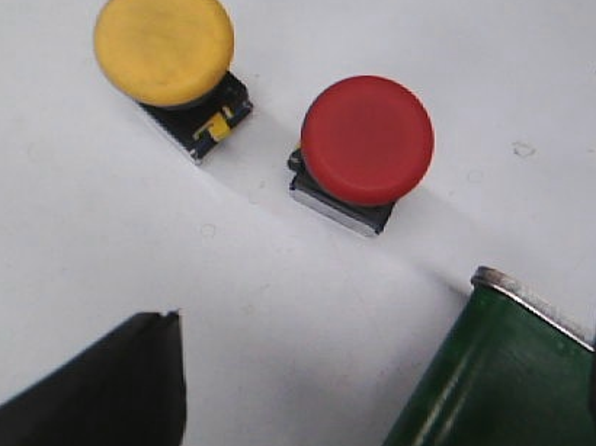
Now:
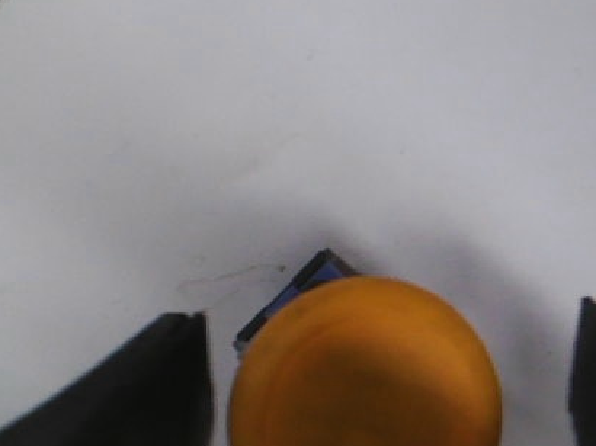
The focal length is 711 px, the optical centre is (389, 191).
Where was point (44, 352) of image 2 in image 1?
out of view
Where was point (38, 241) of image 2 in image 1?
out of view
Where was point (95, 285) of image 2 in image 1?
[24, 60]
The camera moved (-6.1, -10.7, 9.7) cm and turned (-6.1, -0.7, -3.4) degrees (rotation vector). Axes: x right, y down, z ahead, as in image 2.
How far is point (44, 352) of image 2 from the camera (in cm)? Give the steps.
In image 1: out of view, so can't triangulate
Estimated depth ≈ 16.4 cm
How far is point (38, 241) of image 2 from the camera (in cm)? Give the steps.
In image 1: out of view, so can't triangulate
Estimated depth ≈ 16.6 cm
